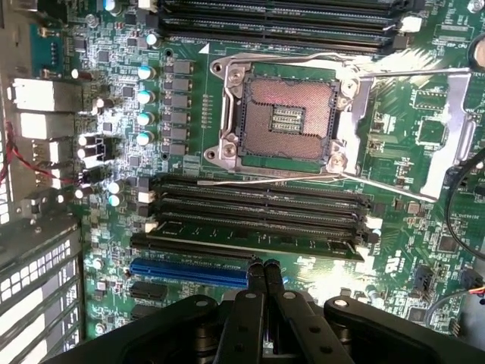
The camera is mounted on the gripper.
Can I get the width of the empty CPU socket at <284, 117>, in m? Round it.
~0.06 m.

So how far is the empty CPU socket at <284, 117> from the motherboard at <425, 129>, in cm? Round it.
~9 cm.

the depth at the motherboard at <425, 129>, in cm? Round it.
~19 cm.

